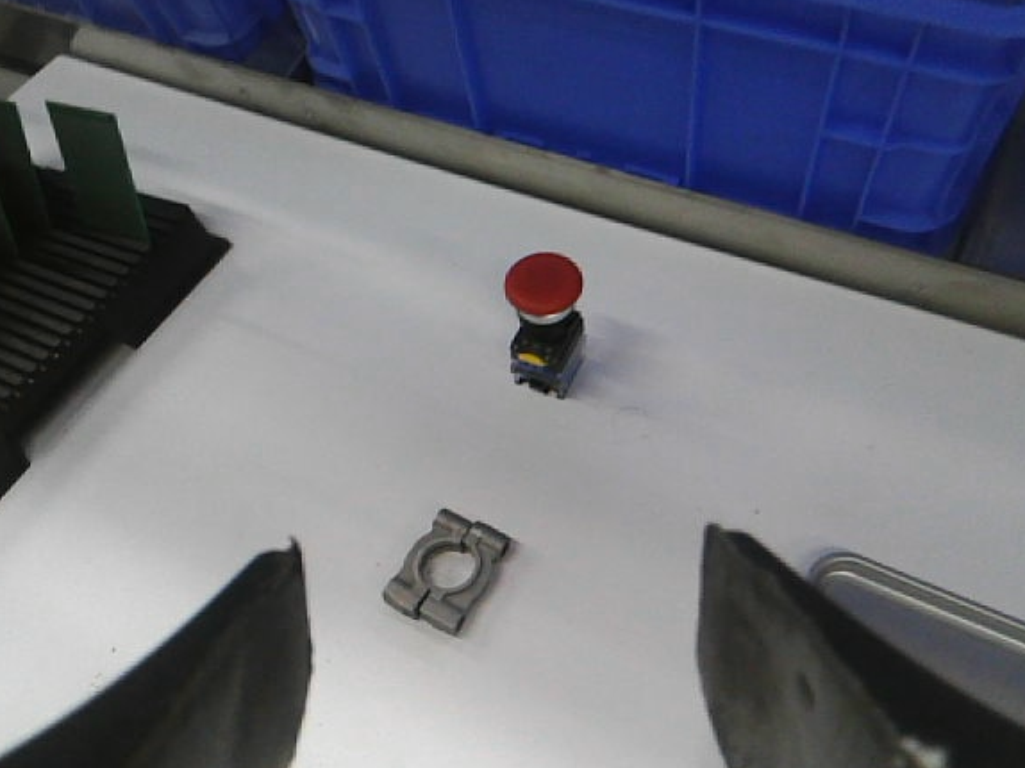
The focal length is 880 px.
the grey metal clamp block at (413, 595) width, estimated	4.0 cm
